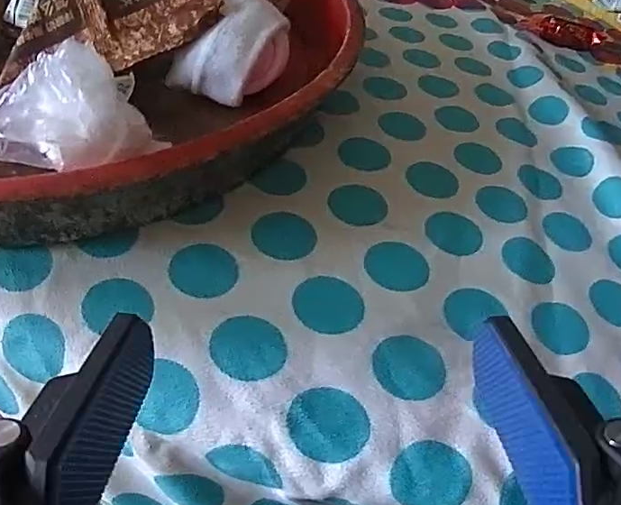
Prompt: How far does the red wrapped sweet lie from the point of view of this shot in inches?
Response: 14.5

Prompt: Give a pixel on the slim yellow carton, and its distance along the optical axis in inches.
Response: not in view

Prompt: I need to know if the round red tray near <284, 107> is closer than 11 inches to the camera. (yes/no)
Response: yes

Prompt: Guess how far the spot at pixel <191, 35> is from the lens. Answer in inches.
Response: 9.0

